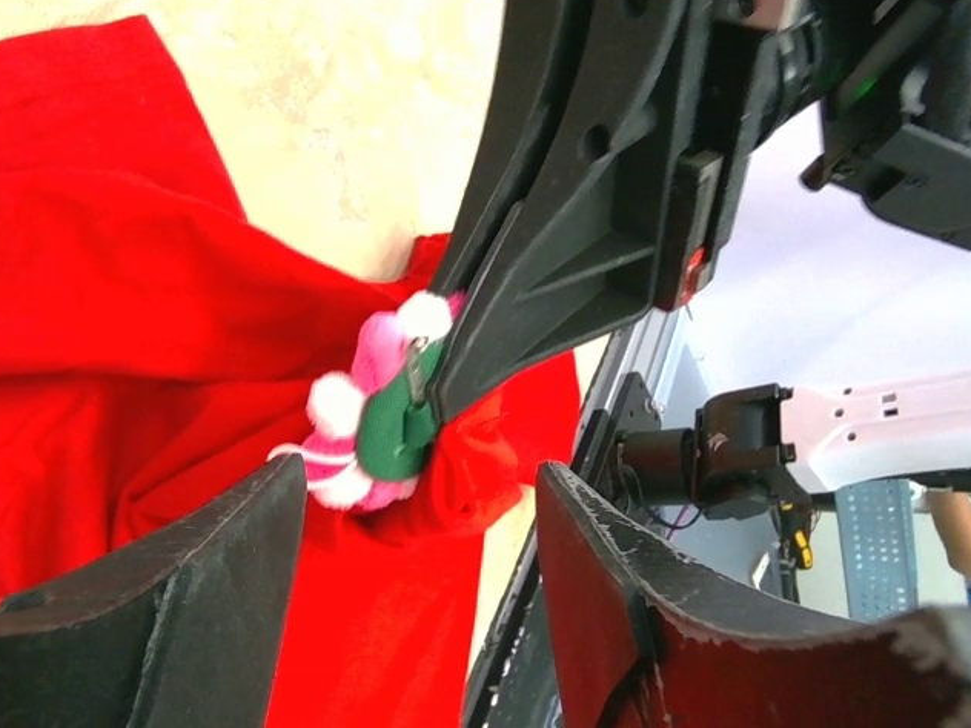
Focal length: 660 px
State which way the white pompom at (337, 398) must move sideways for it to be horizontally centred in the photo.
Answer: right
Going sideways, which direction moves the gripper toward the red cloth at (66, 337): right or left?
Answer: left
